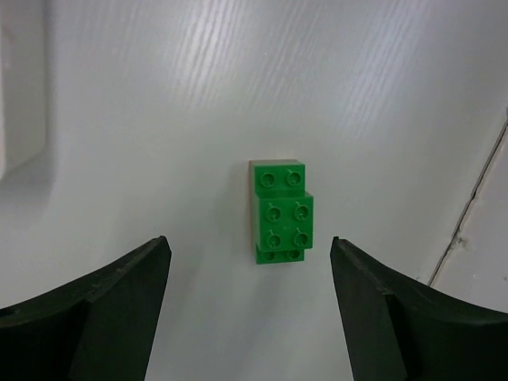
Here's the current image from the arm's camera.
The distance from the gripper fingertips to the green lego at (283,206) is what (millimeters)?
55
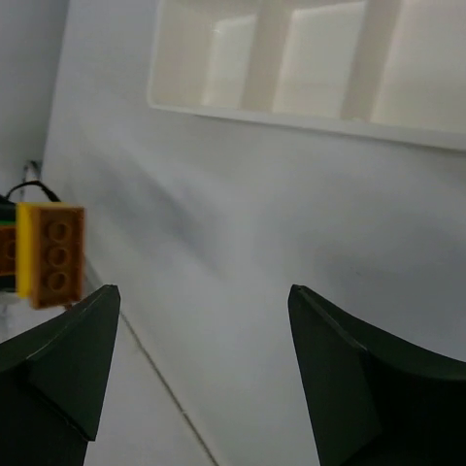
The distance from the gripper fingertips to the brown lego at (58,225) is what (millimeters)?
125
